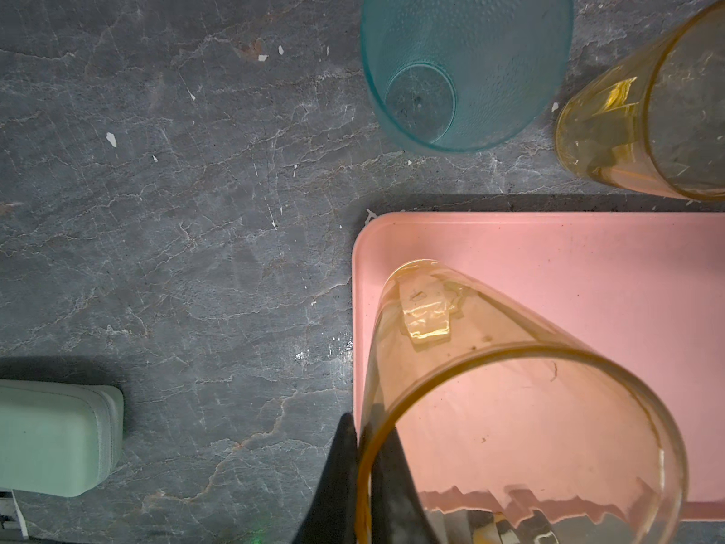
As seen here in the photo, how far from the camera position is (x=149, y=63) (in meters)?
0.216

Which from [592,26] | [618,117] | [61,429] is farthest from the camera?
[61,429]

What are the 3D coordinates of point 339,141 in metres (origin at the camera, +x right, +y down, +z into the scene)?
(-0.017, -0.092, 0.225)

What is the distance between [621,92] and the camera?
0.485ft

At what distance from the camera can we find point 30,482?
0.252 metres

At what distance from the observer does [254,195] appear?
23.7 cm

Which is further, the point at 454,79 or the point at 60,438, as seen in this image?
the point at 60,438

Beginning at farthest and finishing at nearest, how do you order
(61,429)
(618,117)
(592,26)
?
(61,429), (592,26), (618,117)

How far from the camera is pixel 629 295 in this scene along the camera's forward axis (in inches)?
9.68

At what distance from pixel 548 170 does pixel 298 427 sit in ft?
0.974

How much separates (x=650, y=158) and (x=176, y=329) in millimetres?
338

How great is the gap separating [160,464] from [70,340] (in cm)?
13.6

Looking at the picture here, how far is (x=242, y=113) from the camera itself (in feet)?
0.731

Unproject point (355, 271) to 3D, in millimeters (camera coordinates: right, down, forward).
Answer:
(-5, -1, 242)

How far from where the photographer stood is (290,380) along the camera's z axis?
0.277 meters

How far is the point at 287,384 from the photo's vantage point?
10.95 inches

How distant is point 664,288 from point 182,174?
395mm

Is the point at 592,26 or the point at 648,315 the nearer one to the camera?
the point at 592,26

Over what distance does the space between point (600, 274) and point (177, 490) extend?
0.430 meters

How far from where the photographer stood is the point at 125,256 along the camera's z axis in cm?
25.3

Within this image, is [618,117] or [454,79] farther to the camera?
[454,79]

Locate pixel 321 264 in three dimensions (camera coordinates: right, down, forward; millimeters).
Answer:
(-33, -7, 249)

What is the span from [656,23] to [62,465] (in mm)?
536
